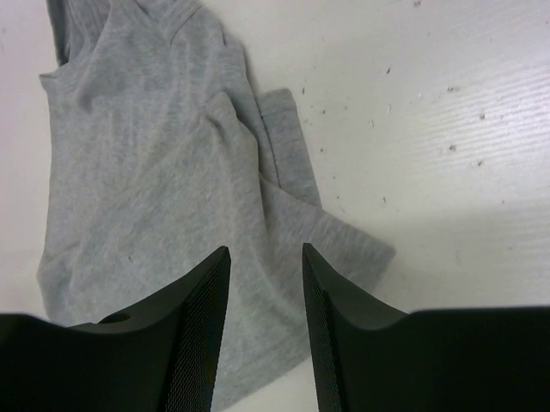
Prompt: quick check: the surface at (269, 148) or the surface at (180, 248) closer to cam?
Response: The surface at (269, 148)

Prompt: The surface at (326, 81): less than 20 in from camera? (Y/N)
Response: Y

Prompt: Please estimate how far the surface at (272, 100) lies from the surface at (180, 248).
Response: About 5.5 in

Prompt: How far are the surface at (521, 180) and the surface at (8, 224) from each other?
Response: About 21.7 in

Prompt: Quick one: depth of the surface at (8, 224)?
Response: About 17.4 in

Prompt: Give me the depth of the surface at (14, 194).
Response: About 16.9 in

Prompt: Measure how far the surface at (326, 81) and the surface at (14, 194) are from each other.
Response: About 17.1 in

